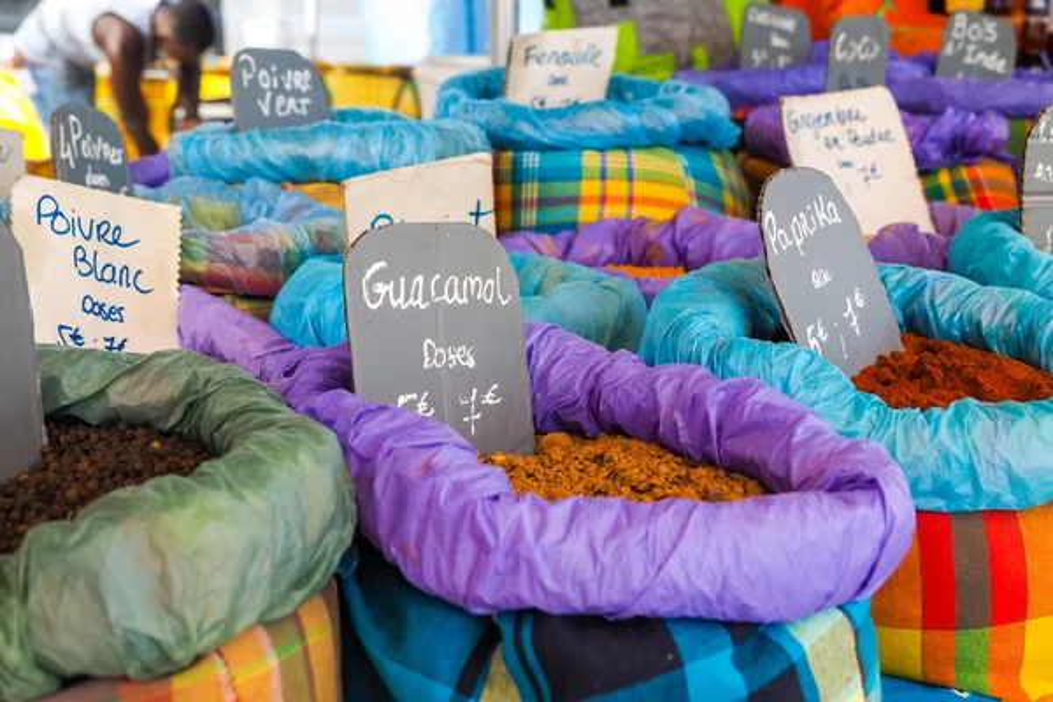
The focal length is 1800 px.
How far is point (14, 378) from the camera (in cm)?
103.4
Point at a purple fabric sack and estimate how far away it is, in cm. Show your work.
Location: (580, 534)
Endpoints: (185, 344), (906, 550)
Size in the image = sqrt((906 - 185)^2 + (550 - 344)^2) = 750 px
True size ≈ 40.1 cm
Distance = focal length * true size / size in the image = 1800 * 40.1 / 750 = 96.2 cm
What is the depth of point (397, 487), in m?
0.984
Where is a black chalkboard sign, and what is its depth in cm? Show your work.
Location: (441, 330)
Endpoints: (381, 229), (520, 453)
Size in the image = sqrt((520 - 381)^2 + (453 - 229)^2) = 264 px
True size ≈ 16.4 cm
Distance = focal length * true size / size in the image = 1800 * 16.4 / 264 = 111.8 cm
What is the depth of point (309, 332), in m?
1.339
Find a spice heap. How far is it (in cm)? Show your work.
Location: (616, 471)
Endpoints: (483, 460), (764, 488)
Size in the image = sqrt((764 - 483)^2 + (488 - 460)^2) = 282 px
True size ≈ 17.0 cm
Distance = focal length * true size / size in the image = 1800 * 17.0 / 282 = 108.5 cm
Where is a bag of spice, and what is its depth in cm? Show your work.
Location: (715, 244)
Endpoints: (508, 248), (960, 227)
Size in the image = sqrt((960 - 508)^2 + (248 - 227)^2) = 452 px
True size ≈ 40.9 cm
Distance = focal length * true size / size in the image = 1800 * 40.9 / 452 = 162.9 cm
